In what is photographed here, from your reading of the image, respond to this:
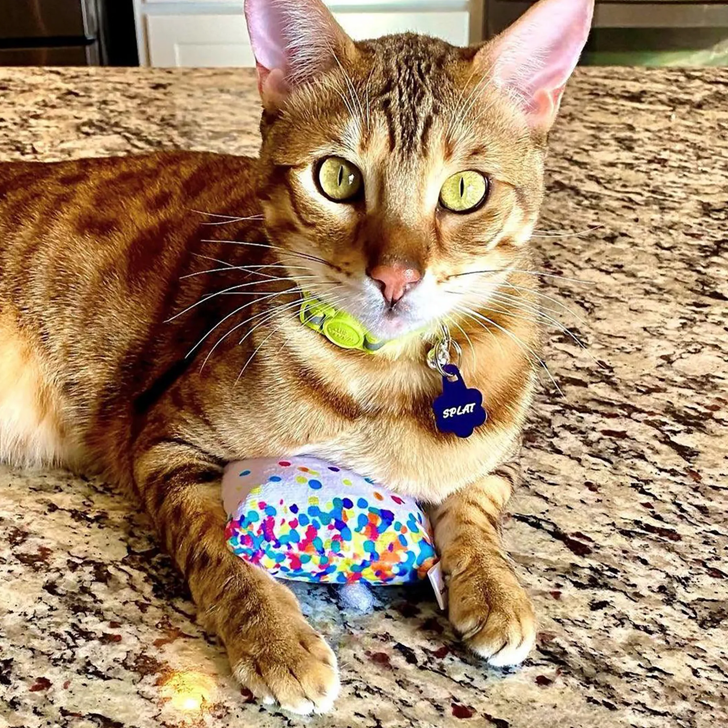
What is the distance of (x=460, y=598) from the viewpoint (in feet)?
2.90

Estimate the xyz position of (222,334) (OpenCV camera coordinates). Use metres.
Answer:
(-0.17, -0.04, 1.15)

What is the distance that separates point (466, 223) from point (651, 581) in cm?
40

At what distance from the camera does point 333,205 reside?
1.01 m

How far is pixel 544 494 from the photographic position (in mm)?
1033

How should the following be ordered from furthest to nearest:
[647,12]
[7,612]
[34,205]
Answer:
[647,12]
[34,205]
[7,612]

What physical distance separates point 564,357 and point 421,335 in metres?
0.33

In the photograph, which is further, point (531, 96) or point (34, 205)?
point (34, 205)

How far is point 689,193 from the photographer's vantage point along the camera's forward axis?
169 cm

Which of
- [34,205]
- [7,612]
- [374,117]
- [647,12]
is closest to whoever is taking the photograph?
[7,612]

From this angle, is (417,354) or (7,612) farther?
(417,354)

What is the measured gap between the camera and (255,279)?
1184 mm

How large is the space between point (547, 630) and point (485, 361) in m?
0.33

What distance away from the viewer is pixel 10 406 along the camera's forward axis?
125 centimetres

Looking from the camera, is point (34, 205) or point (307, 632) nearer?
point (307, 632)

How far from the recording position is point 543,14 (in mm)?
1017

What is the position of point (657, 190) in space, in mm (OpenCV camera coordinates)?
(531, -313, 1712)

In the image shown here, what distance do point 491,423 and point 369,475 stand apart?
0.52 feet

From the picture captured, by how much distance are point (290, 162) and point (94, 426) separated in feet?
1.50

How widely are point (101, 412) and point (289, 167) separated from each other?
0.44 m

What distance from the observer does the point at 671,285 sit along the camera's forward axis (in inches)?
56.0

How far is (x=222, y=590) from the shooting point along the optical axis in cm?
88

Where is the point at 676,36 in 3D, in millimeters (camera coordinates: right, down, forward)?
(1156, -1209, 3495)
